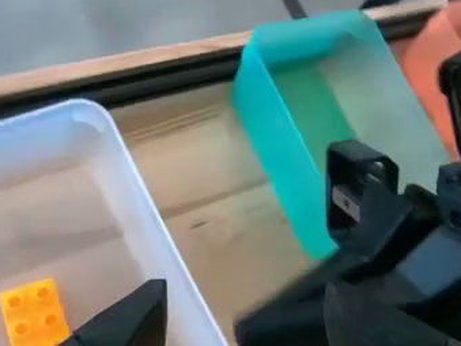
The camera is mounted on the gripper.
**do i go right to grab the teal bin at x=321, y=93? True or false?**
True

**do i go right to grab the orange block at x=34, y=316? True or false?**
False

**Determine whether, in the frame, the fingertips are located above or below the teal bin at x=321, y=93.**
Below

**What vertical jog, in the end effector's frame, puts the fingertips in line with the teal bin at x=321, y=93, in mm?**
up 32

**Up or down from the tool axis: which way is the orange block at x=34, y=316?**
down

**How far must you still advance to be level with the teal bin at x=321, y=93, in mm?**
334

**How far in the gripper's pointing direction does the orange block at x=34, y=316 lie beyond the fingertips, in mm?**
128

